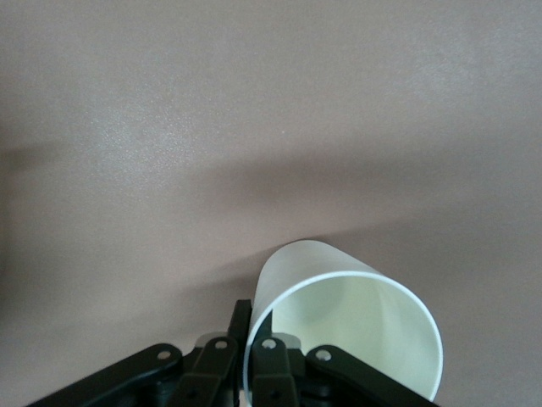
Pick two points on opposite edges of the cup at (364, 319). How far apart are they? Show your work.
Physical size ≈ 7.0 cm
Edges: (251, 323), (433, 318)
Size in pixels = √((433 − 251)² + (323 − 318)²) = 182 px
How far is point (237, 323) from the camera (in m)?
0.137
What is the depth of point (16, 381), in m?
0.201
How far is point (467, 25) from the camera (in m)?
0.184
